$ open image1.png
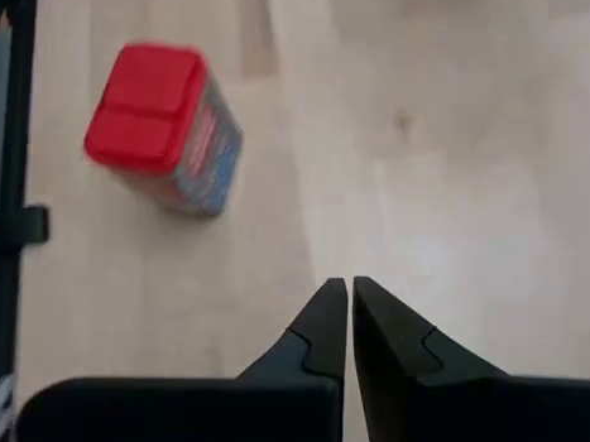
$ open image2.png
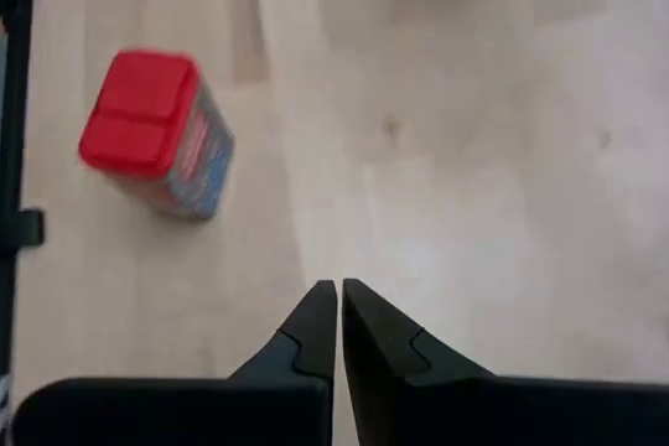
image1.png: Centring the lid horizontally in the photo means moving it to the right.
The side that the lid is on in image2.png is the left.
